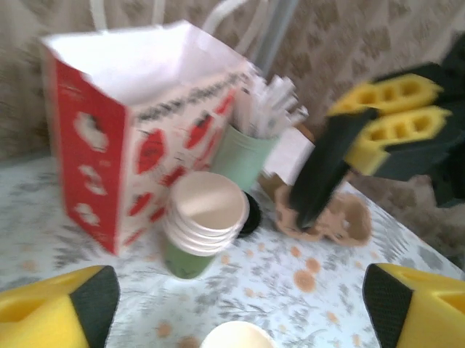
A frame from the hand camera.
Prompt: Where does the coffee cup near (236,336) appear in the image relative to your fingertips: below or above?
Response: below

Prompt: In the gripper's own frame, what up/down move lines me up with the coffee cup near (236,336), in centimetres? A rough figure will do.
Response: down: 21

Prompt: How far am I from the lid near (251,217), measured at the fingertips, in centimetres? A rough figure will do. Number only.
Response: 42

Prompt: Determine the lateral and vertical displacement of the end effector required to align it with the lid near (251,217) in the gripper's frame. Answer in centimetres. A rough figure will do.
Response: right: 3, then down: 22

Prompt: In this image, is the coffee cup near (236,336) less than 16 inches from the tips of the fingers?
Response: yes

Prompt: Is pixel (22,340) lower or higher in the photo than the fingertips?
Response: lower

